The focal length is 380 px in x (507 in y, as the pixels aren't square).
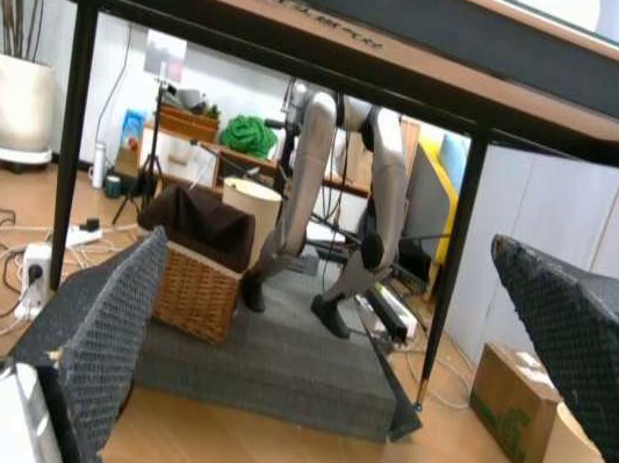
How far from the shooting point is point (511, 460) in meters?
1.250

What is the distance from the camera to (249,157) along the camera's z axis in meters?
2.383

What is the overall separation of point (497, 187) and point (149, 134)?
1.946 metres

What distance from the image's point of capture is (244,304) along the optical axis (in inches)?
53.47

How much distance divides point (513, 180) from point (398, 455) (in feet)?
3.599

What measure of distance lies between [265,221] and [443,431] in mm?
861

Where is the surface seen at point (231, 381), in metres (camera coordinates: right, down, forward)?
(-0.220, 0.318, 1.054)

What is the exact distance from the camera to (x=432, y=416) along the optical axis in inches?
53.06

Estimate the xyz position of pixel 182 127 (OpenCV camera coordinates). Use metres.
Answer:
(-0.777, -0.483, 2.280)

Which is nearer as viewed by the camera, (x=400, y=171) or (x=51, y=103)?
(x=400, y=171)

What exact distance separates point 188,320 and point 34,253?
513mm

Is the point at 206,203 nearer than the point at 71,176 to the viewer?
No

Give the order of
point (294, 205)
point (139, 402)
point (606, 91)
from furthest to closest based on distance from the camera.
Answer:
1. point (294, 205)
2. point (139, 402)
3. point (606, 91)

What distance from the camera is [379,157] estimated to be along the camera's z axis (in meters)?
1.232

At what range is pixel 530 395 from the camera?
1.237 metres

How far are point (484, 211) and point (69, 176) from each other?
1.749 metres

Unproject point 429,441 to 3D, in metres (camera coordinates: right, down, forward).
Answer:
(0.382, 0.503, 1.213)

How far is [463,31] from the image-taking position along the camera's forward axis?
363mm

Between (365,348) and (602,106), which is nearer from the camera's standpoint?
(602,106)

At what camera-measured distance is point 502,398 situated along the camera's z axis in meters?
1.342

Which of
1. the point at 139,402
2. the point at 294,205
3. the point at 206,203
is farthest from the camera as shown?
the point at 206,203

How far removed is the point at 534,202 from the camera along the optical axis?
156.2 centimetres

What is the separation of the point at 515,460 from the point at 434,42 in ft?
4.054
